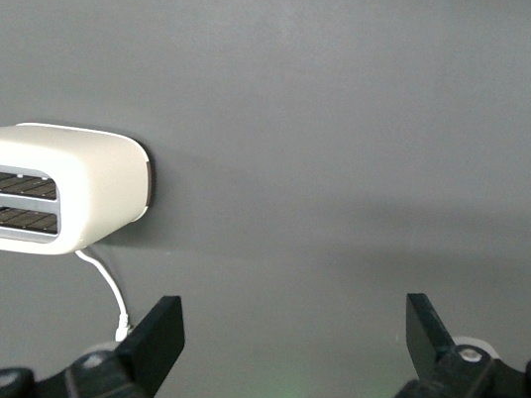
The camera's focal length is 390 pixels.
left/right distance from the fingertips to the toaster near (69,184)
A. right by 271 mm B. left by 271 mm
B
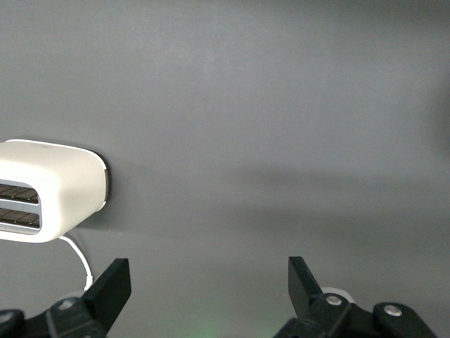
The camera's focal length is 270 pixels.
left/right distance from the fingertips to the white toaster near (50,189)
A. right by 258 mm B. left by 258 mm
B
